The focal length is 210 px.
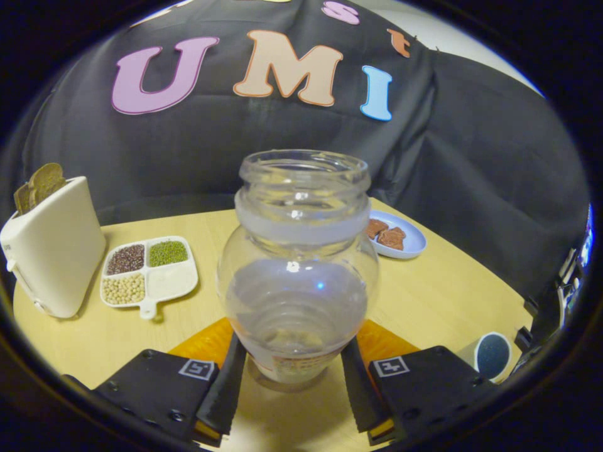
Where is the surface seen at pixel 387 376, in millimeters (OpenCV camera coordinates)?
(35, 68, 55)

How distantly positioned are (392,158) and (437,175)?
1.028 feet

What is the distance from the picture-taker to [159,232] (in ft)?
1.091

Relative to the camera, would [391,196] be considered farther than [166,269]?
Yes

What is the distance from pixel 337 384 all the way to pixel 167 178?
2.024 ft

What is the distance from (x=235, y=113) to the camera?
0.462 m

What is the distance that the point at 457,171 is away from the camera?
802 mm

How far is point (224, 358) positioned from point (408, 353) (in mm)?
92

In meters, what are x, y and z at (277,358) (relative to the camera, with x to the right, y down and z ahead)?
(-0.011, 0.070, 0.076)

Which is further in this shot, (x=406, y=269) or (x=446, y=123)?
(x=446, y=123)

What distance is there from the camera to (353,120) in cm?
65.2

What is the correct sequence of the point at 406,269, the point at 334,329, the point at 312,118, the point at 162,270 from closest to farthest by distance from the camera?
the point at 334,329 → the point at 162,270 → the point at 406,269 → the point at 312,118

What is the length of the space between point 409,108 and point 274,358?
3.732 ft

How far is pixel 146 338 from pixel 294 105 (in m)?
0.700

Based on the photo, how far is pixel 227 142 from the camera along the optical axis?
499 millimetres

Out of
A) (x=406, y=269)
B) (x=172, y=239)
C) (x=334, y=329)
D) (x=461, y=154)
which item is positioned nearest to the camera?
(x=334, y=329)

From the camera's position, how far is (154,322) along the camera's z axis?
17.3cm

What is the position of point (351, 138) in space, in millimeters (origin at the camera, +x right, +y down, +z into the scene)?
(185, -372, 683)

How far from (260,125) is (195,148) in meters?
0.195

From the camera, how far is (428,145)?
89.6cm

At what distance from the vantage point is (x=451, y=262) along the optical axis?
1.341 ft

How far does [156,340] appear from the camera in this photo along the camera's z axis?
0.153 m

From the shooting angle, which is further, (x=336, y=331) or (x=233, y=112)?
(x=233, y=112)
